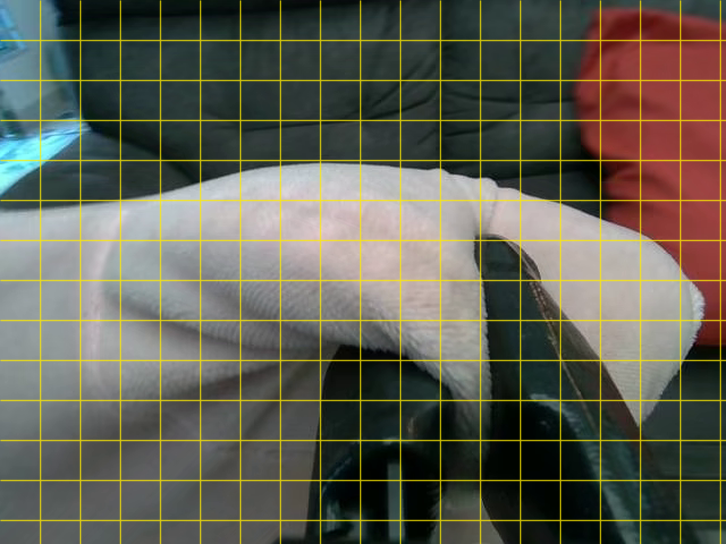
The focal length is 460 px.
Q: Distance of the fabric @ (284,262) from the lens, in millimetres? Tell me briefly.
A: Around 60 mm.
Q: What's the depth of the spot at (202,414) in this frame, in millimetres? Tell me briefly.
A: It's 84 mm away.
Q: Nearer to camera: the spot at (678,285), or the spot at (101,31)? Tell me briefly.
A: The closer one is the spot at (678,285).
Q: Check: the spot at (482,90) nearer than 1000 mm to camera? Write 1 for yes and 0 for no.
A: 1
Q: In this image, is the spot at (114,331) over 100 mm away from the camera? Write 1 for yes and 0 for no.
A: 0
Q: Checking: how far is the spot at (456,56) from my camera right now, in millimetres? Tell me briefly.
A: Looks like 808 mm.
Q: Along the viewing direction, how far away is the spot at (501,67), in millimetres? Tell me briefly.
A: I'd say 803 mm.
